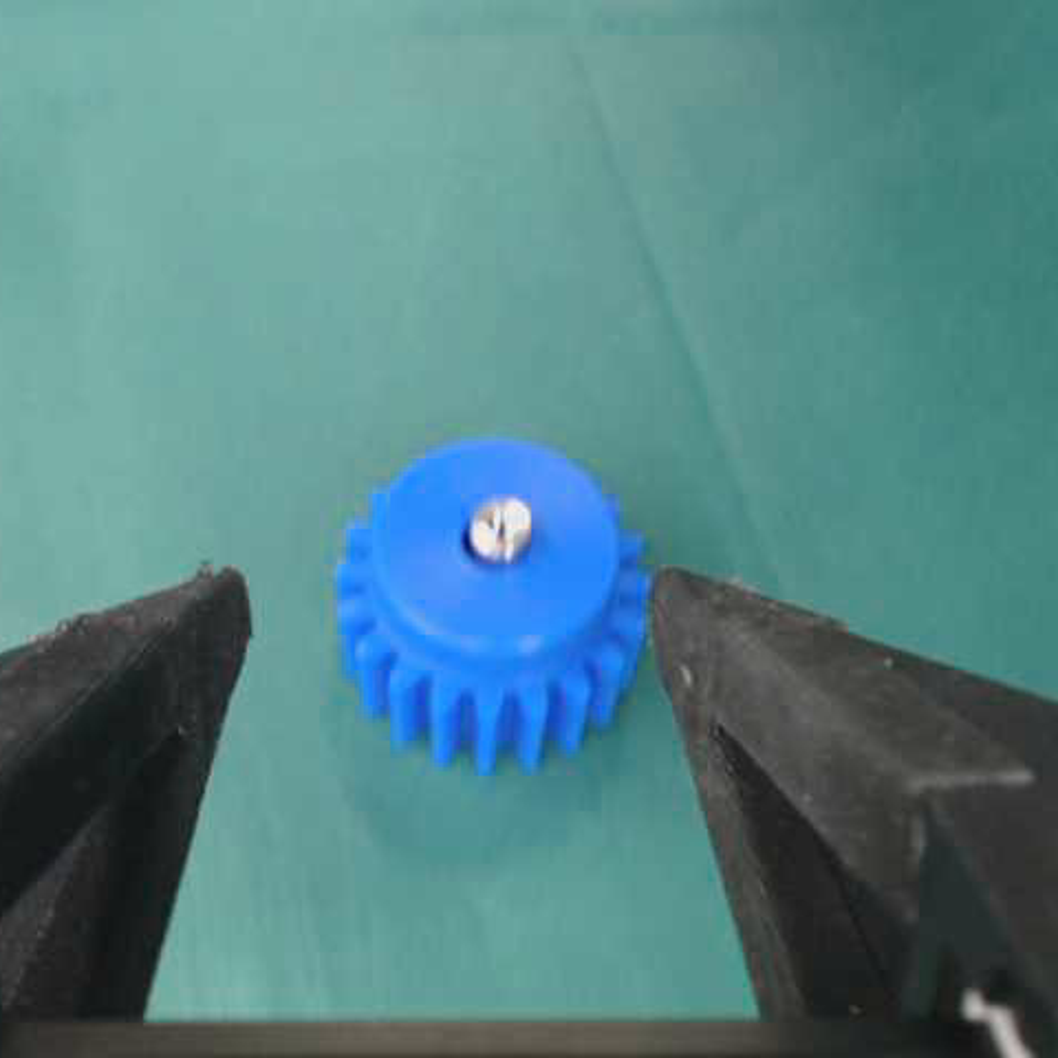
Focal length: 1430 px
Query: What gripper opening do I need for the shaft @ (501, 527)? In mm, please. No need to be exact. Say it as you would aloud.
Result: twelve millimetres
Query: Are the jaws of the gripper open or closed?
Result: Open.
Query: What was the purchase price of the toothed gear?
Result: The photo cannot show that.
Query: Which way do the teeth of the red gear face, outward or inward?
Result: Outward, but the gear is blue, not red.
